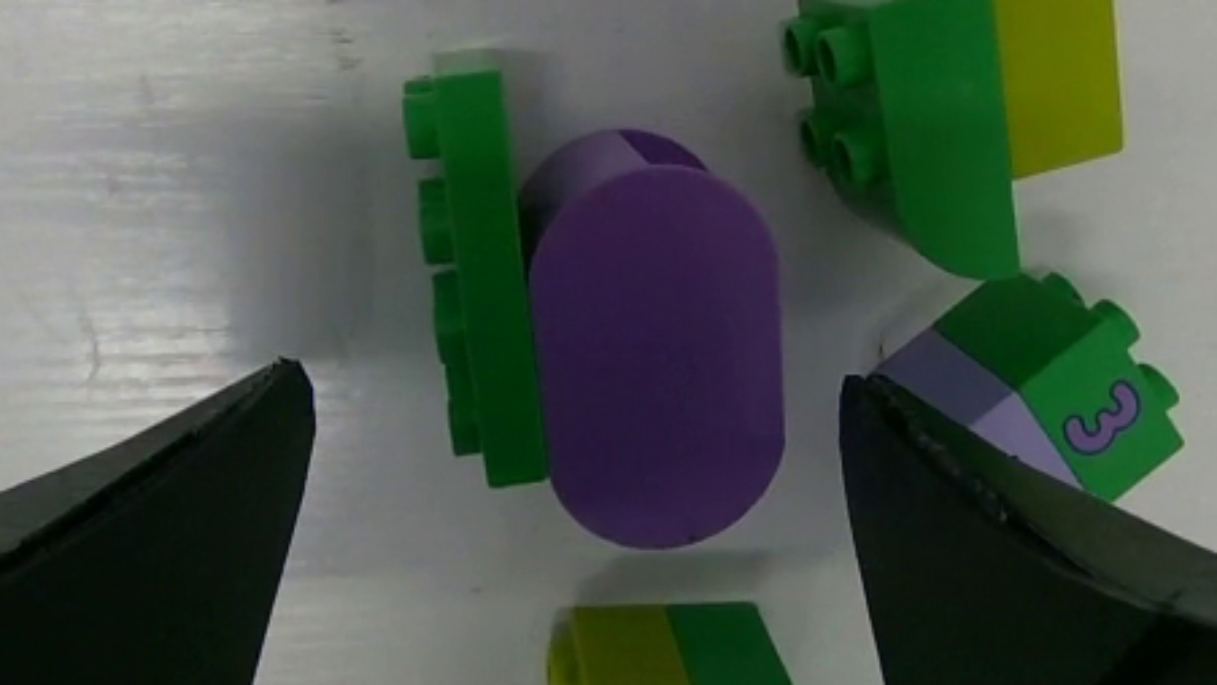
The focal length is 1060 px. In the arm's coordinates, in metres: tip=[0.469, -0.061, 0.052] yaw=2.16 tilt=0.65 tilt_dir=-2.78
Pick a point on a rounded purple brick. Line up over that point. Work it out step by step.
Rounded purple brick: at (657, 349)
Where the gripper would land: (565, 367)
Error right in the picture ~ 0.014 m
Error up in the picture ~ 0.003 m
Picture right, in the arm's axes = (cos(yaw), sin(yaw)) = (cos(2.16), sin(2.16)) = (-0.556, 0.831)
Picture up, in the arm's axes = (-sin(yaw), cos(yaw)) = (-0.831, -0.556)
Move = error right * picture right + error up * picture up = 0.014 * (-0.556, 0.831) + 0.003 * (-0.831, -0.556) = (-0.010, 0.010) m
Target = tip + move = (0.469, -0.061) + (-0.010, 0.010) = (0.459, -0.051) m
Length of the move = sqrt((-0.010)**2 + 0.010**2) = 0.014 m
Lined up already (within 0.02 m)? 0.014 < 0.02, so yes
